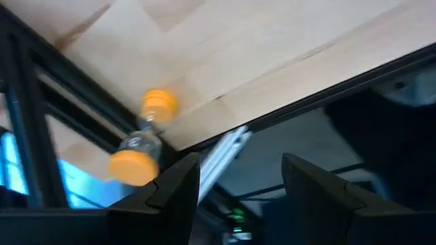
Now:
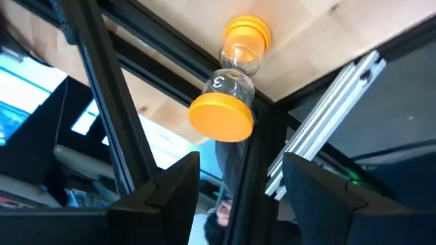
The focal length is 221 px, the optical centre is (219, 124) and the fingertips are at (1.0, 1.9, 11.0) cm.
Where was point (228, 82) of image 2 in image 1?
[142, 142]
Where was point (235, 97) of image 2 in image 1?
[146, 154]
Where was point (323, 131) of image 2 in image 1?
[212, 176]
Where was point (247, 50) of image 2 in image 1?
[159, 116]
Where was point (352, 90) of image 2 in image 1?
[229, 149]
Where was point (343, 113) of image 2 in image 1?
[223, 164]
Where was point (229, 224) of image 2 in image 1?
out of view
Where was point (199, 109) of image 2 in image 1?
[117, 163]
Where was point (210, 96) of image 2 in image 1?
[127, 153]
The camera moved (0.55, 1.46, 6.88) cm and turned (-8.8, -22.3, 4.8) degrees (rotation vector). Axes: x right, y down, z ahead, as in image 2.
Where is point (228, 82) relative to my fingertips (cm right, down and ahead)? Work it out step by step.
In image 1: (142, 142)
Lens distortion: small
Corrected for the turn = (142, 142) rotated by (8.8, 22.3, -4.8) degrees = (231, 110)
Disparity in y = 110 - 82 = 28 px
Pixels from centre = 110 - 124 = -14 px
Depth = (focal length × move down - pixels from centre × move ahead) / disparity = (221 × 1.46 - (-14) × 6.88) / 28 = (322.66 - (-96.32)) / 28 = 418.98 / 28 = 15.0 cm
Right of the camera = (x - centre x) × depth / focal length = (228 - 219) × 15.0 / 221 = 0.6 cm
Down from the camera = (y - centre y) × depth / focal length = (82 - 124) × 15.0 / 221 = -2.9 cm
Offset = (right, down, depth) - fingertips = (0.6, -2.9, 15.0) - (1.0, 1.9, 11.0) = (-0.4, -4.8, 4.0) cm
Between the fingers? no
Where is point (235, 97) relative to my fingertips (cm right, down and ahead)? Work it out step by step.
In image 1: (146, 154)
Lens distortion: small
Corrected for the turn = (146, 154) rotated by (8.8, 22.3, -4.8) degrees = (236, 121)
Disparity in y = 121 - 97 = 24 px
Pixels from centre = 121 - 124 = -3 px
Depth = (focal length × move down - pixels from centre × move ahead) / disparity = (221 × 1.46 - (-3) × 6.88) / 24 = (322.66 - (-20.64)) / 24 = 343.3 / 24 = 14.3 cm
Right of the camera = (x - centre x) × depth / focal length = (235 - 219) × 14.3 / 221 = 1.0 cm
Down from the camera = (y - centre y) × depth / focal length = (97 - 124) × 14.3 / 221 = -1.7 cm
Offset = (right, down, depth) - fingertips = (1.0, -1.7, 14.3) - (1.0, 1.9, 11.0) = (0.0, -3.6, 3.3) cm
Between the fingers? no
